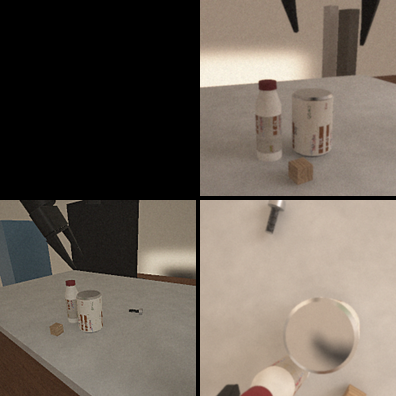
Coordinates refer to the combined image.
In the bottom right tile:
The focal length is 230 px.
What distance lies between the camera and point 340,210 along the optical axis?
12.83 inches

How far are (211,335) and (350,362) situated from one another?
21.4 centimetres

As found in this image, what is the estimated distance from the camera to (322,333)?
0.217m

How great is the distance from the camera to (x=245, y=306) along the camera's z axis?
360 mm

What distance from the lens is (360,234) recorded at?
318mm

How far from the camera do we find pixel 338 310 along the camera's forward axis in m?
0.214

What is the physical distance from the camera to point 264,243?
1.163ft

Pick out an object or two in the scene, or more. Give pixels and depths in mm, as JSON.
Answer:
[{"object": "bolt", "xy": [276, 209], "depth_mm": 334}, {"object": "can", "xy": [321, 335], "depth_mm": 217}, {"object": "bottle", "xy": [270, 390], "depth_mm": 219}]

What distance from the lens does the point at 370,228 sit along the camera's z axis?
1.031ft

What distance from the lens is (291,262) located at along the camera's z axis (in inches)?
13.49

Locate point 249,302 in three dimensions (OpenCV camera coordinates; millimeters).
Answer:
(-70, 7, 358)

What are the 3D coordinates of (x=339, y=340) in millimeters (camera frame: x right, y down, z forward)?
(38, 40, 212)

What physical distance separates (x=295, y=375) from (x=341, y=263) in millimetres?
161
